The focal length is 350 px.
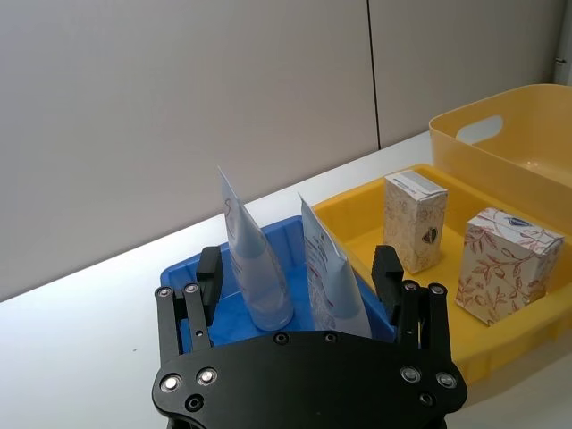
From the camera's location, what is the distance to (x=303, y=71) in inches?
21.80

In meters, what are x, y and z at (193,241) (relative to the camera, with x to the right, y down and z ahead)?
(-0.136, 0.039, 0.524)

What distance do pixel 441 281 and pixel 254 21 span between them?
16.34 inches

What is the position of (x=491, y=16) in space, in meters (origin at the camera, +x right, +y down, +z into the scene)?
(0.392, -0.379, 0.663)

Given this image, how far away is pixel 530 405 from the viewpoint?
10.69 inches

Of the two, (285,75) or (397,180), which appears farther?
(285,75)

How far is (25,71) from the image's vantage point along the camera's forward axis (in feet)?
1.29

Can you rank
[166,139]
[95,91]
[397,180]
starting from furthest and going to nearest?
1. [166,139]
2. [95,91]
3. [397,180]

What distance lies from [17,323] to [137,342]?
177mm

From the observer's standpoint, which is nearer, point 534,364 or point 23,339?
point 534,364

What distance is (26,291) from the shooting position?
19.85 inches

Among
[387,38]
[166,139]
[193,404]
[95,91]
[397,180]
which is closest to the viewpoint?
[193,404]

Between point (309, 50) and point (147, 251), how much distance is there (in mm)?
394

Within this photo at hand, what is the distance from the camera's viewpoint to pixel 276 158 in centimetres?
60.6

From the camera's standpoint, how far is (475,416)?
0.27m

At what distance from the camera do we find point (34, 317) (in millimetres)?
433

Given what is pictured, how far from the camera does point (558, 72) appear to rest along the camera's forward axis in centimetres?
78.5

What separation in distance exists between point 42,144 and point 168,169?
158 mm

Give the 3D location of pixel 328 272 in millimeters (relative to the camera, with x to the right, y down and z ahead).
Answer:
(27, 35, 221)

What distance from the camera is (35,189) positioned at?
452 mm

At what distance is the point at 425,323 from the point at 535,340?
0.714 feet

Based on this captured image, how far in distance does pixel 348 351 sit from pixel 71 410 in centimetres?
32.7

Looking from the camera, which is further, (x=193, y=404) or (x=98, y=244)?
(x=98, y=244)
